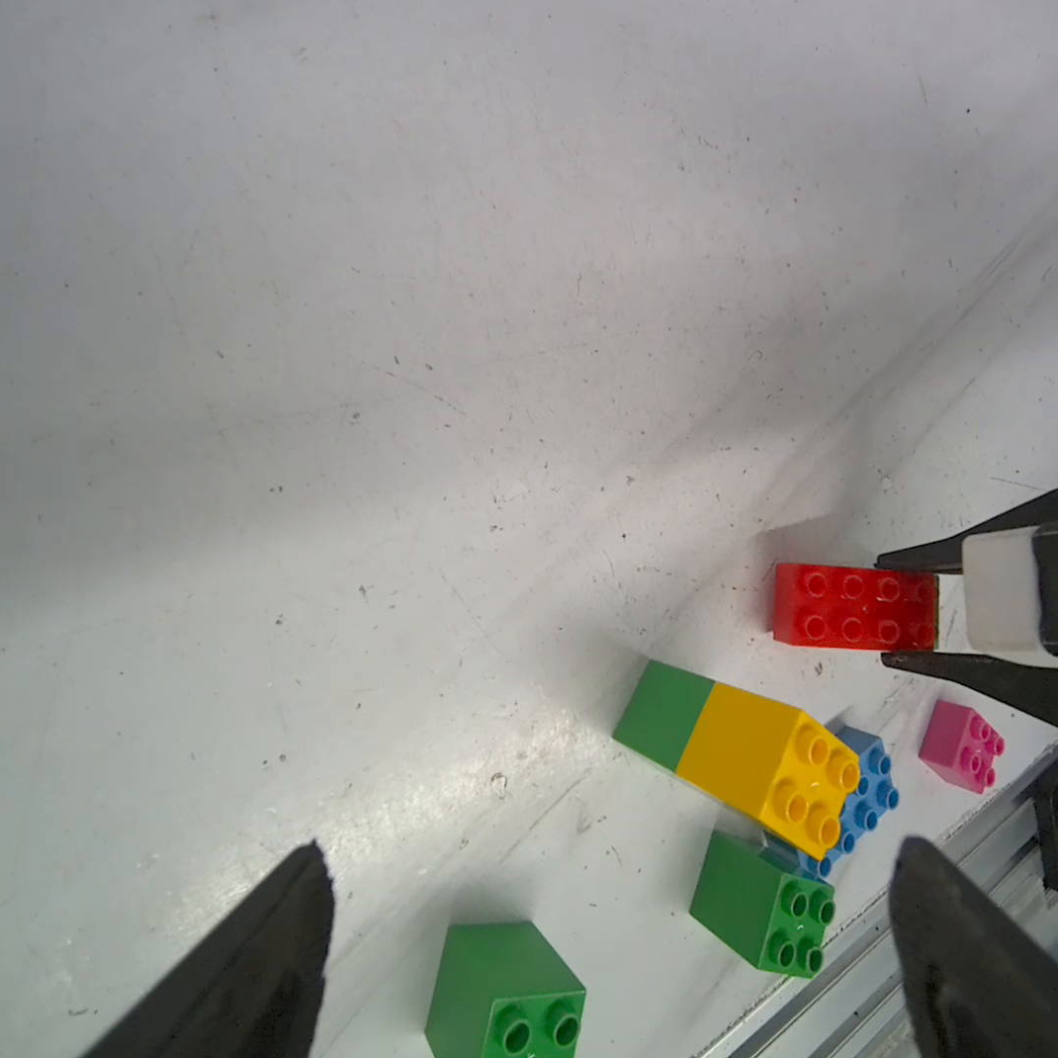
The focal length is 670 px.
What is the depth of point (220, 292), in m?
0.184
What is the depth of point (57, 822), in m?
0.165
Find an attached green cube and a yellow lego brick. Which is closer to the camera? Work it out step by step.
Attached green cube: at (673, 693), depth ≈ 23.5 cm
Yellow lego brick: at (765, 758), depth ≈ 19.2 cm
Compare the depths: 19.2 < 23.5
Answer: yellow lego brick
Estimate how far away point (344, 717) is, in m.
0.200
